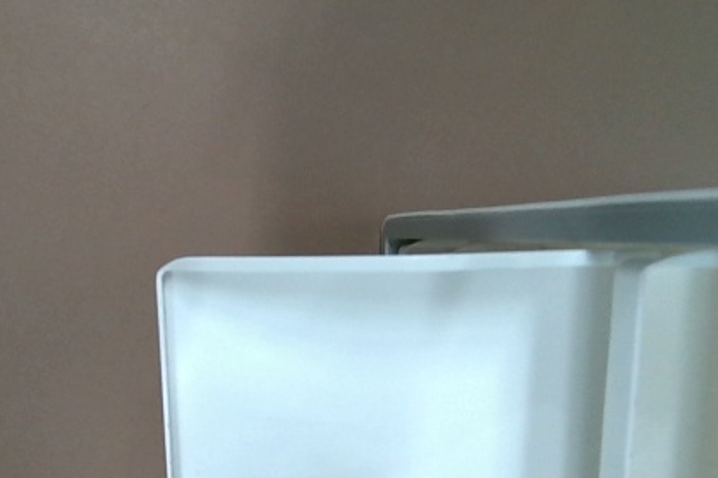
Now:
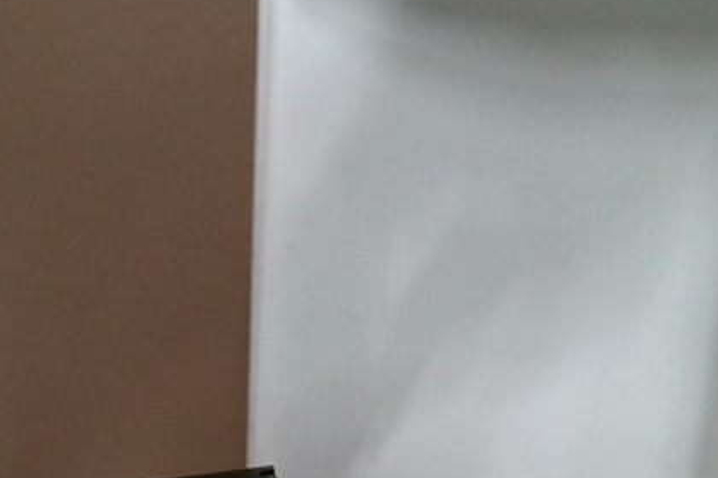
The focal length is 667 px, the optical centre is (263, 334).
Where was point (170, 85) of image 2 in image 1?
[89, 268]
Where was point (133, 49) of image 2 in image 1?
[54, 241]
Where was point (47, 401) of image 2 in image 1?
out of view
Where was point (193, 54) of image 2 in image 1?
[107, 242]
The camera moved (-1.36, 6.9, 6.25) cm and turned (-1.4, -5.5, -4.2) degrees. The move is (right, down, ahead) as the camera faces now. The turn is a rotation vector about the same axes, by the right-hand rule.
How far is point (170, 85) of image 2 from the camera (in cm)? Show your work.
Match in image 1: (89, 268)
Lens distortion: small
Corrected for the turn = (89, 268) rotated by (1.4, 5.5, 4.2) degrees = (161, 243)
Disparity in y = 243 - 85 = 158 px
Pixels from centre = 243 - 334 = -91 px
Depth = (focal length × move down - pixels from centre × move ahead) / disparity = (667 × 6.9 - (-91) × 6.25) / 158 = (4602.3 - (-568.75)) / 158 = 5171.05 / 158 = 32.7 cm
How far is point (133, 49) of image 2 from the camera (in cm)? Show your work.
Match in image 1: (54, 241)
Lens distortion: small
Corrected for the turn = (54, 241) rotated by (1.4, 5.5, 4.2) degrees = (129, 214)
Disparity in y = 214 - 49 = 165 px
Pixels from centre = 214 - 334 = -120 px
Depth = (focal length × move down - pixels from centre × move ahead) / disparity = (667 × 6.9 - (-120) × 6.25) / 165 = (4602.3 - (-750)) / 165 = 5352.3 / 165 = 32.4 cm
